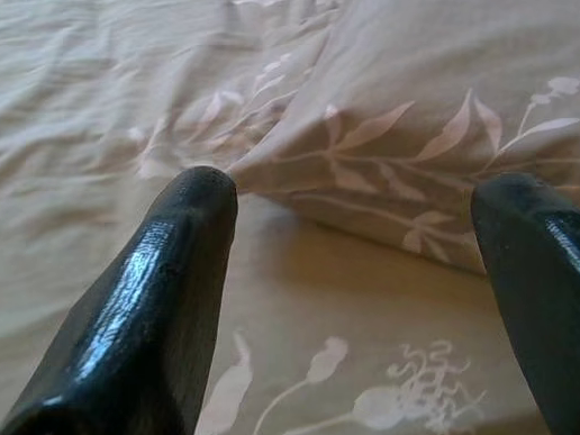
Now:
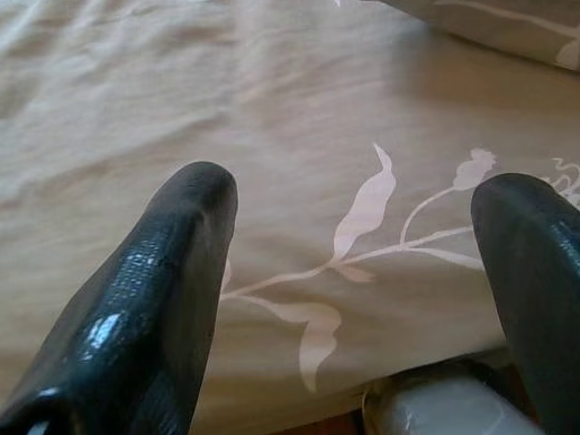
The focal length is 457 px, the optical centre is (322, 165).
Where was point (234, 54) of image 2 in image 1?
[110, 236]
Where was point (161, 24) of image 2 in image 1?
[39, 205]
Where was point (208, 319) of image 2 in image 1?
on the gripper
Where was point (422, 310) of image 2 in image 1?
out of view
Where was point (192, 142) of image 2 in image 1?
[50, 333]
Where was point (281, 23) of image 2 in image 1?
hidden
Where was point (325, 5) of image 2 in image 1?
hidden
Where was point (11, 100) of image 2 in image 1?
out of view
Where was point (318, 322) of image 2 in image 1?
out of view
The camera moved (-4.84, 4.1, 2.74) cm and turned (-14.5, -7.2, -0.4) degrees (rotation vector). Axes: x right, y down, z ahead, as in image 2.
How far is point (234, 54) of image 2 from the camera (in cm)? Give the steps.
Same point in image 1: (110, 236)
Lens distortion: small
Without the rotation = (110, 236) rotated by (14.5, 7.2, 0.4) degrees = (178, 118)
Parallax in y = 118 − 54 = 64 px
Pixels from centre = 118 − 165 = -47 px
Depth = (focal length × move down − pixels from centre × move ahead) / parallax = (457 × 4.1 − (-47) × 2.74) / 64 = (1873.7 − (-128.78)) / 64 = 2002.48 / 64 = 31.3 cm
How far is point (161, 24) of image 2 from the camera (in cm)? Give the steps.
Same point in image 1: (39, 205)
Lens distortion: small
Without the rotation = (39, 205) rotated by (14.5, 7.2, 0.4) degrees = (111, 88)
Parallax in y = 88 − 24 = 64 px
Pixels from centre = 88 − 165 = -77 px
Depth = (focal length × move down − pixels from centre × move ahead) / parallax = (457 × 4.1 − (-77) × 2.74) / 64 = (1873.7 − (-210.98)) / 64 = 2084.68 / 64 = 32.6 cm
